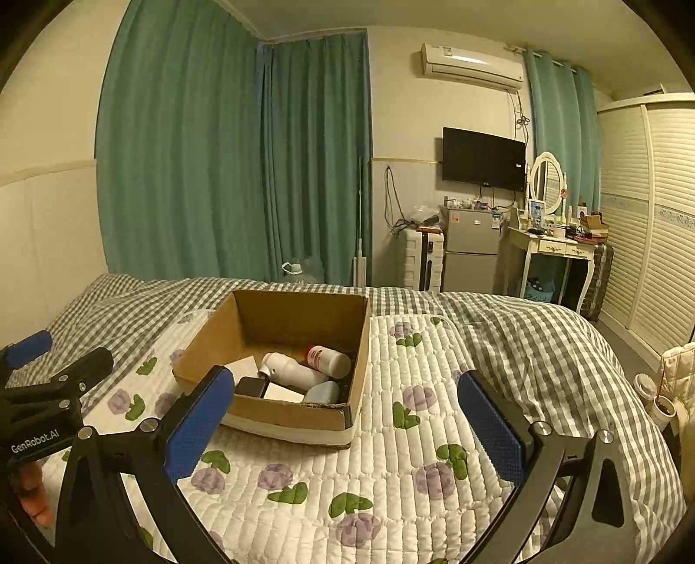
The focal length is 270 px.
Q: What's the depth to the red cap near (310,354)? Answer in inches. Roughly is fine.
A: Around 15 inches.
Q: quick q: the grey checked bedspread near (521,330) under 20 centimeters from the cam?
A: Nope
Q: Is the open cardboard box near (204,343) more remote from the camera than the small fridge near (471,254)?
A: Nope
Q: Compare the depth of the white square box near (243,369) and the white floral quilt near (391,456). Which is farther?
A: The white square box lies farther out.
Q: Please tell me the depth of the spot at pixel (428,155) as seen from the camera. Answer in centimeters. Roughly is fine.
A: Maybe 187 centimeters.
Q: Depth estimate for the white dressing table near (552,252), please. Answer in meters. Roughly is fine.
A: 1.51 meters.
